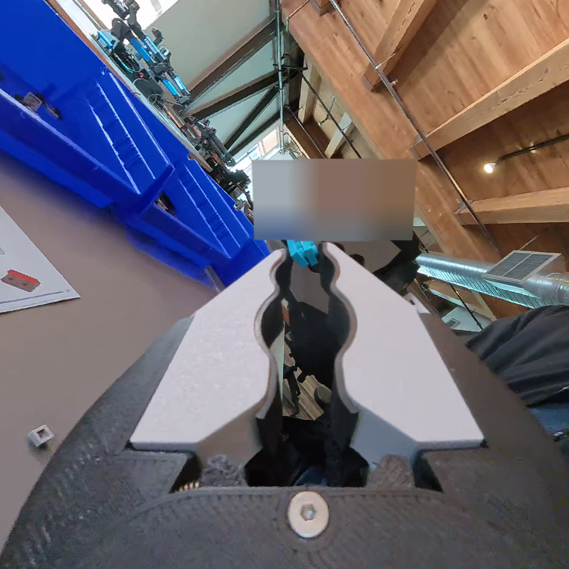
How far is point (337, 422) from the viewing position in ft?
0.250

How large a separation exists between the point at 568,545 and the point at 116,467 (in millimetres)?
73

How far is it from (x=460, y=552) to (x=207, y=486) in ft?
0.129

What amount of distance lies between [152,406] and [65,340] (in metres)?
0.213

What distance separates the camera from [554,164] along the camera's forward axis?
3.220 meters

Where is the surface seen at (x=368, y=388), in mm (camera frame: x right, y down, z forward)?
(19, 23, 73)

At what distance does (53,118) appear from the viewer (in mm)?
515

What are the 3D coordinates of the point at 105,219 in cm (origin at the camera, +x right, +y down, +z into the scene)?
(-21.9, -7.9, 43.7)

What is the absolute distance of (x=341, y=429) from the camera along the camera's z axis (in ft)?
0.247

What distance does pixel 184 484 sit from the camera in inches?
2.41

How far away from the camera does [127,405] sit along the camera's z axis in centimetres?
7.3

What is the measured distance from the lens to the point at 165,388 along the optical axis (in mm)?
76

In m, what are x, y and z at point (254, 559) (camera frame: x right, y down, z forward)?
(-0.004, 0.037, 0.046)

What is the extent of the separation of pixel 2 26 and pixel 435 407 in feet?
2.215

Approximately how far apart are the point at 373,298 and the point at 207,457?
0.060 m

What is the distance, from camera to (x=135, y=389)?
7.7 cm

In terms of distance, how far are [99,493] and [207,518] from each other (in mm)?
21

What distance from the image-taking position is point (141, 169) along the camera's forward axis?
0.452 metres
